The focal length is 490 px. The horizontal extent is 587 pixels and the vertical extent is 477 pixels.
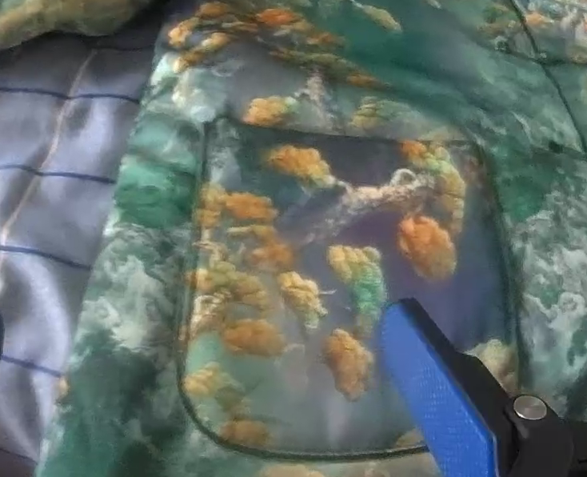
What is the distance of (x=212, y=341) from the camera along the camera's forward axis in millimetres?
184

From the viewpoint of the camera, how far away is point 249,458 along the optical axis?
171 mm

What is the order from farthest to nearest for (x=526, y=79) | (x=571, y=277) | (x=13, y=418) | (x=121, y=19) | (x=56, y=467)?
(x=526, y=79) → (x=121, y=19) → (x=571, y=277) → (x=13, y=418) → (x=56, y=467)

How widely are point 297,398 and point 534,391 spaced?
106mm

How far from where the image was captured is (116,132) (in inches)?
9.93

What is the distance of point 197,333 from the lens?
185 mm

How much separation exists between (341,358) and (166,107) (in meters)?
0.148

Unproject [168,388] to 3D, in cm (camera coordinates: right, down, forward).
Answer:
(-4.4, 5.7, 17.5)

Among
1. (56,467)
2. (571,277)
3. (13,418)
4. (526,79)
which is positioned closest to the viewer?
(56,467)

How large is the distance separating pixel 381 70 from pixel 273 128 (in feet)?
0.299

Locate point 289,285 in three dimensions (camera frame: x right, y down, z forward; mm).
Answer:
(-1, 19, 198)

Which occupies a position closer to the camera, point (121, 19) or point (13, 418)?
point (13, 418)

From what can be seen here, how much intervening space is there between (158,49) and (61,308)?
161mm

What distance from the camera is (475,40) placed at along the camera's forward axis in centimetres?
32.1

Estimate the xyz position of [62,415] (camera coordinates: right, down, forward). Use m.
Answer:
(-0.083, 0.070, 0.165)

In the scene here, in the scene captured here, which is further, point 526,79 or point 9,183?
point 526,79

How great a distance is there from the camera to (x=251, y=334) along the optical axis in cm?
18.8

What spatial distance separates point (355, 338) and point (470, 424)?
10.9 cm

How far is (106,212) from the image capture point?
23.0 centimetres

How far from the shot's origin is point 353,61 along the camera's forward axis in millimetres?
279

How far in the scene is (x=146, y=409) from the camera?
0.170 meters

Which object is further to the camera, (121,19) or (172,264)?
(121,19)

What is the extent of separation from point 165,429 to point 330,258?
0.306ft
